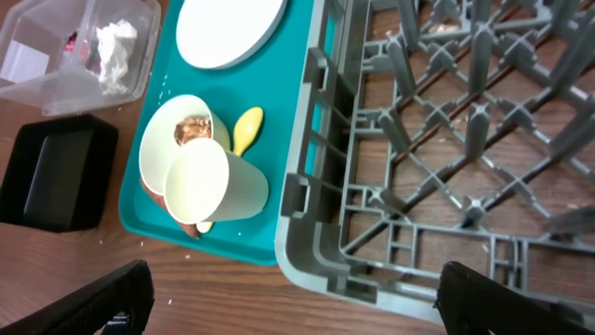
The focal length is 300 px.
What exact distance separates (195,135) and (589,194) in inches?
14.54

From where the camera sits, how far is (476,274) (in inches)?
3.21

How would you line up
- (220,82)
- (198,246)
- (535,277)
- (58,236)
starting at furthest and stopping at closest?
(58,236), (220,82), (198,246), (535,277)

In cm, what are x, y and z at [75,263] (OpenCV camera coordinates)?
(-34.6, 15.4, 47.2)

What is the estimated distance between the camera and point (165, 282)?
37.4cm

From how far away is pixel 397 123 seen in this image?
20.3 centimetres

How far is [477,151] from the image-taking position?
220 mm

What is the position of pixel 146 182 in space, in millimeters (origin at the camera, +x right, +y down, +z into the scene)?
(-174, 20, 352)

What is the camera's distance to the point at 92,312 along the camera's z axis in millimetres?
68

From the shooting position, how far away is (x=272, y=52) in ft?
1.227

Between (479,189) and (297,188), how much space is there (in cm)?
14.7

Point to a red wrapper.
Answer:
(72, 42)

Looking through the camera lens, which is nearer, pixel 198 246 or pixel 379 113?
pixel 379 113

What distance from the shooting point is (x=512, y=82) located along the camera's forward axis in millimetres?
246

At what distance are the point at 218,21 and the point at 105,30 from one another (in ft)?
0.589

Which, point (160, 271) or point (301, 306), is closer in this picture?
point (301, 306)

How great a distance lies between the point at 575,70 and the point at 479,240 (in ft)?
0.431

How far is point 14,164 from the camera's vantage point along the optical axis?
22.50 inches
